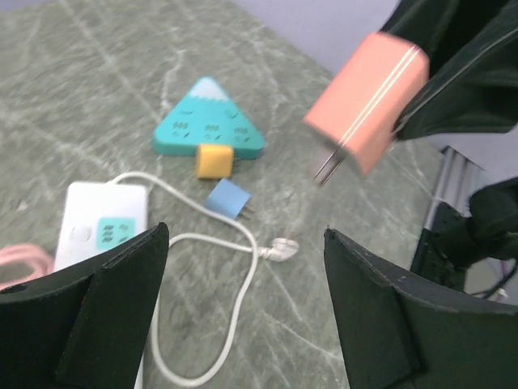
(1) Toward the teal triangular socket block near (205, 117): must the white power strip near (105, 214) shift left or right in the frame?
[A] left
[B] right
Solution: B
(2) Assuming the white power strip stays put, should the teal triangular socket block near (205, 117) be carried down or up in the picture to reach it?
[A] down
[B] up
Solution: A
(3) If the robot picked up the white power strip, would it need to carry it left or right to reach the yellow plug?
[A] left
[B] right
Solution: B
